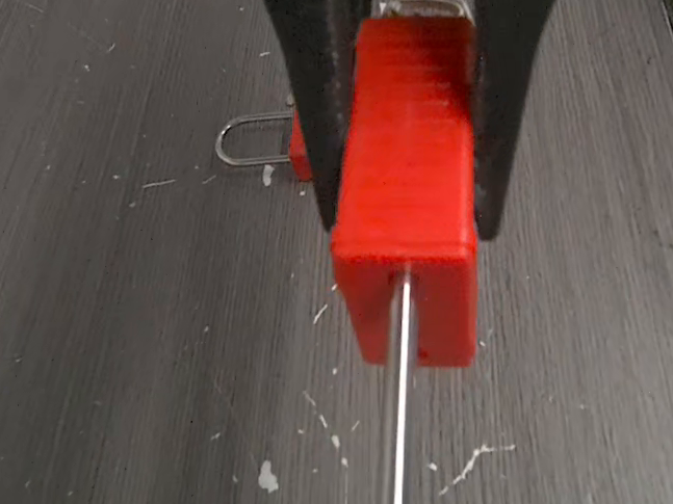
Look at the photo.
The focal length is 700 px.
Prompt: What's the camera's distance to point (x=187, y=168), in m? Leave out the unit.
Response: 0.363

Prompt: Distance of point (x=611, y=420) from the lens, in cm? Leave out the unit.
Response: 26.2

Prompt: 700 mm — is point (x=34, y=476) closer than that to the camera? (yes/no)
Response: Yes.

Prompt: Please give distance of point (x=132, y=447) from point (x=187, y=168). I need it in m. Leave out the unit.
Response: 0.132

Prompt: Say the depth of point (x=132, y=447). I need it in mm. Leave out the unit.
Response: 295

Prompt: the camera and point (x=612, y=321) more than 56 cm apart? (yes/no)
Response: No.

